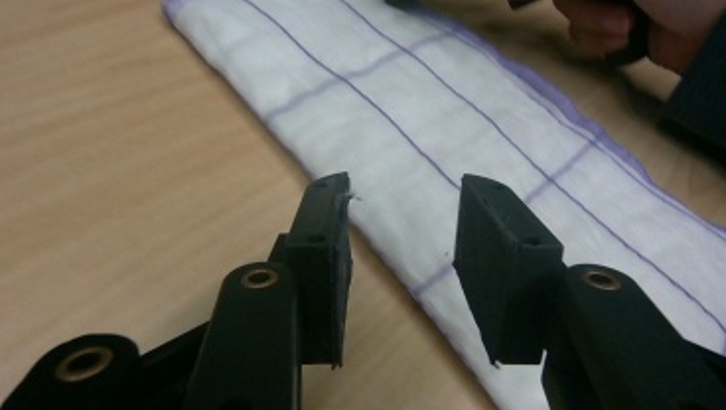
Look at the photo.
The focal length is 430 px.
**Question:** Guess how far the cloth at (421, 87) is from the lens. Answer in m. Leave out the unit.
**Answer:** 0.220

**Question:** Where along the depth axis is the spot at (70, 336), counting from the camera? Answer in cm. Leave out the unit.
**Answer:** 12.8

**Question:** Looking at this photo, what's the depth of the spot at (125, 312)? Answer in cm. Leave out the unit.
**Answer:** 13.4

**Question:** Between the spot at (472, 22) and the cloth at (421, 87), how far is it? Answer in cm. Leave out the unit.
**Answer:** 8.2

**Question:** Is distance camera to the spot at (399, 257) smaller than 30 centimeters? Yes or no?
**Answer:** yes

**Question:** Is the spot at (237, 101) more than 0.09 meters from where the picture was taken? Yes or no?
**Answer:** yes

